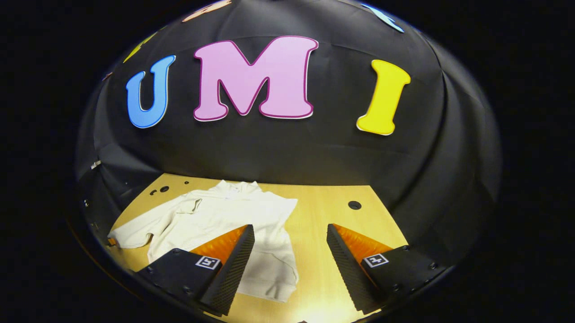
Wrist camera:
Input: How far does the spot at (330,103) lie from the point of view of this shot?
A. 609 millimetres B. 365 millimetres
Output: B
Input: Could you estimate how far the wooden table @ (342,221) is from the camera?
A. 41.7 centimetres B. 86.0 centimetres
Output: A
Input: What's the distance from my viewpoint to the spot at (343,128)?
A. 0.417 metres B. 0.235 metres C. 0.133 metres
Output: A
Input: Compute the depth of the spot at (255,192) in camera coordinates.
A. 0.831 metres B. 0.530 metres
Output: B
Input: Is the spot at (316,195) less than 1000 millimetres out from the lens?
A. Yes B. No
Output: A
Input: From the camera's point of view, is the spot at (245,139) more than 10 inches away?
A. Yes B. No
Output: A
